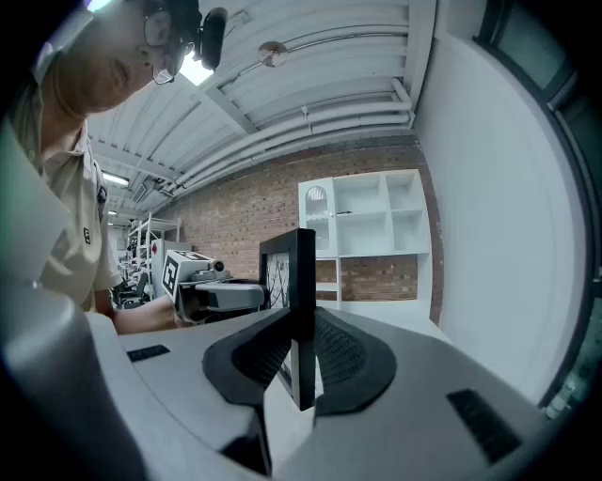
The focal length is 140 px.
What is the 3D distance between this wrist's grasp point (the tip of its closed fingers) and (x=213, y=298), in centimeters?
12.5

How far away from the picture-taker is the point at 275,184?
1.704 meters

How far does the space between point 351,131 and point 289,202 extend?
1059 millimetres

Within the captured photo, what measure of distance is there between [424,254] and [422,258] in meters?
0.052

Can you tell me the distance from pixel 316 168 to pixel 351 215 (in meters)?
0.817

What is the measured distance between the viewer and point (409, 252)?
0.899 metres

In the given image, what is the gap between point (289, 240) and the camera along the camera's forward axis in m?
0.114

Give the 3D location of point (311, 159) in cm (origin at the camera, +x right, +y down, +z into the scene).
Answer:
(9.2, -97.6, 157.1)

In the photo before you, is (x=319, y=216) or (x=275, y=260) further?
(x=319, y=216)

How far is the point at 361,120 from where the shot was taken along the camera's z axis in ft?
3.606

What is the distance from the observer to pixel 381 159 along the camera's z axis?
1.310 metres

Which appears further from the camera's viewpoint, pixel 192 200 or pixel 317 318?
pixel 192 200

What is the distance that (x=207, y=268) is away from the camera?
0.216m

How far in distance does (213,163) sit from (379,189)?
2.254 metres

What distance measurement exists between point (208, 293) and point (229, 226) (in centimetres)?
198.8

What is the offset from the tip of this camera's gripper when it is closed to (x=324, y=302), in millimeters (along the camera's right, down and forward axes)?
(207, 580, 1248)

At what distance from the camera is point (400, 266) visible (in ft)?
3.892

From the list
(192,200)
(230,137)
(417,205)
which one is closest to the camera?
(417,205)

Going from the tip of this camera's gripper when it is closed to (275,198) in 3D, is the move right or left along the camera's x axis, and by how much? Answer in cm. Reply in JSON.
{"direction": "left", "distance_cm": 34.8}

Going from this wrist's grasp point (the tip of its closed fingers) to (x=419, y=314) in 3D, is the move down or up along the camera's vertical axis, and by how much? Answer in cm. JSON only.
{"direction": "down", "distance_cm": 54.3}

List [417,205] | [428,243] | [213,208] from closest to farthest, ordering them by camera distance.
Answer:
1. [428,243]
2. [417,205]
3. [213,208]

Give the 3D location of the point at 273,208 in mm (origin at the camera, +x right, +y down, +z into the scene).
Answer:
(-375, -392, 1681)

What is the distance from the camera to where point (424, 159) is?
3.774ft

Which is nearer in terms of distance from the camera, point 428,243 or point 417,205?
point 428,243

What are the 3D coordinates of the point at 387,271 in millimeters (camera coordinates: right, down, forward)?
(786, 301, 1222)

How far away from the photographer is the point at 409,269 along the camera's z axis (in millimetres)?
1152

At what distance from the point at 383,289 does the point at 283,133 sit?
1970 mm
